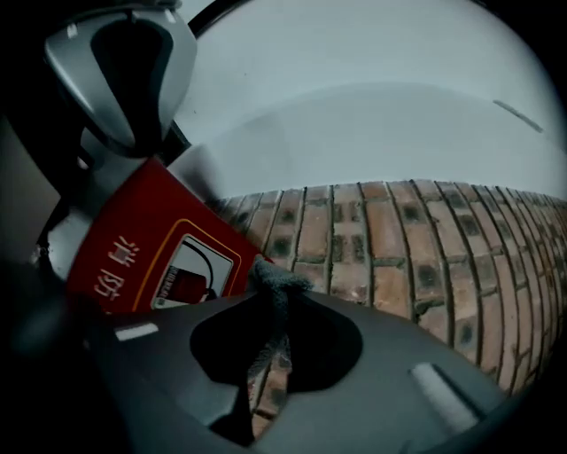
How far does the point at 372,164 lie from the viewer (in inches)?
8.92

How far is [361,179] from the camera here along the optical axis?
0.847ft

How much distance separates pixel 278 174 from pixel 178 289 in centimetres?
28.9

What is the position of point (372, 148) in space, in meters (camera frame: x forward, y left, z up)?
(0.204, -0.168, 0.143)

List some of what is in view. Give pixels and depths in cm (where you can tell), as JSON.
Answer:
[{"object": "cloth", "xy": [283, 279], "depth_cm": 10.2}, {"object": "brick wall", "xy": [399, 257], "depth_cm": 15.6}, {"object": "box", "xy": [146, 257]}]

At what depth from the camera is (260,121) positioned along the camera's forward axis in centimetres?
21.3

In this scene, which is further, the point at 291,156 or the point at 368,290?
the point at 291,156

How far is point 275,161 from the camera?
279 millimetres

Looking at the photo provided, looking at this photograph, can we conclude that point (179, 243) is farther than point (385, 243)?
No

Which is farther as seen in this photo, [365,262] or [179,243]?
[365,262]

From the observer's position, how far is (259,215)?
31.8cm

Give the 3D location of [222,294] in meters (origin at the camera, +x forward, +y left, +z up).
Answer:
(0.117, 0.059, -0.069)

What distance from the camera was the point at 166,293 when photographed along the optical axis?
72 mm

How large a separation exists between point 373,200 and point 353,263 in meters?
0.132

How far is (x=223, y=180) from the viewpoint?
363 mm

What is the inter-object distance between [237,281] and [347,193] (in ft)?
0.833

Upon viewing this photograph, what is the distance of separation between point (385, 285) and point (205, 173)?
483 mm

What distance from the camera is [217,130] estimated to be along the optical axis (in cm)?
39.1
